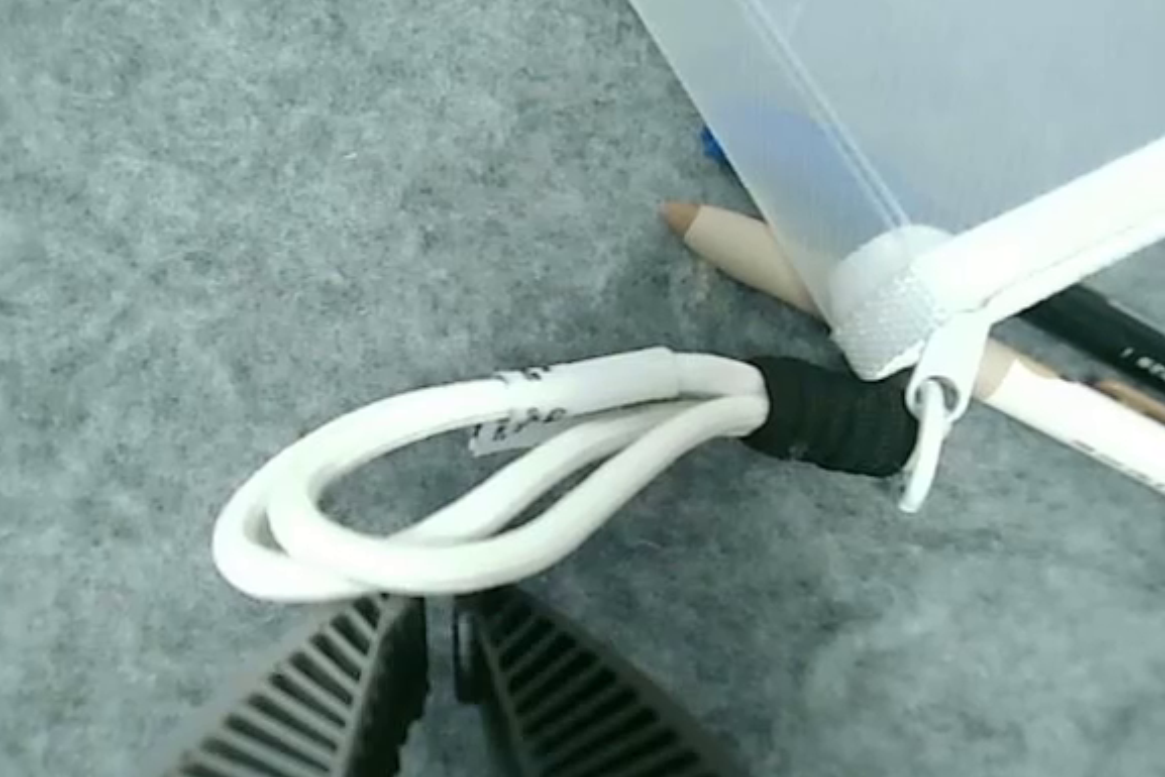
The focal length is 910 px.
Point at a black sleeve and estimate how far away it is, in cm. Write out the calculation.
Position in the image: (836, 416)
Opposite edges: (825, 469), (836, 371)
Apparent size = √((836 − 825)² + (469 − 371)²) = 99 px
Physical size ≈ 1.5 cm
Depth = focal length × physical size ÷ apparent size = 910 × 1.5 ÷ 99 = 13.8 cm
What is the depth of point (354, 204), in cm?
15.6
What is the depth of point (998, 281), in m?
0.13
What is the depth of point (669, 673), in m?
0.14
